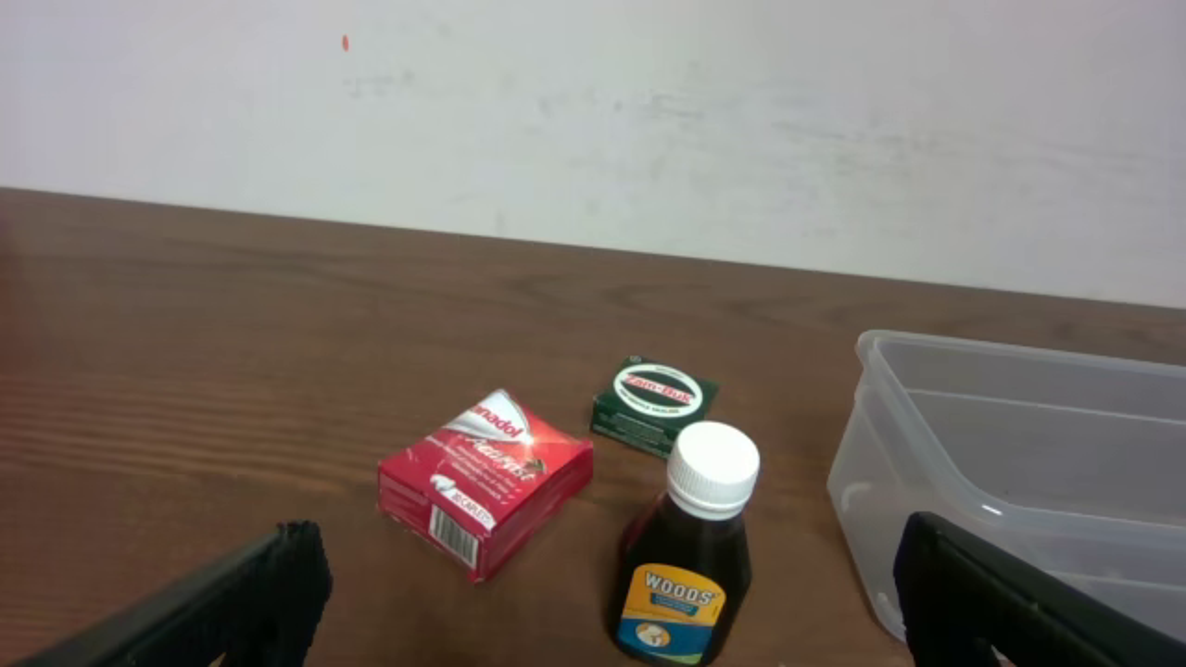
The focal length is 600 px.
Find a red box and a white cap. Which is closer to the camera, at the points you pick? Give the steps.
Red box: at (475, 484), depth ~ 28.1 cm
White cap: at (714, 460), depth ~ 20.4 cm
Depths: 20.4 < 28.1
Answer: white cap
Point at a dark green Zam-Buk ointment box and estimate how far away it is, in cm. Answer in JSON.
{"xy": [656, 399], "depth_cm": 37.1}
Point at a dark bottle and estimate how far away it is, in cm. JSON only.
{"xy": [681, 584], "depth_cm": 22.2}
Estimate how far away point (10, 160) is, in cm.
57.6
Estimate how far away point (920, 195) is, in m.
0.590
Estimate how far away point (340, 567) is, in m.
0.276
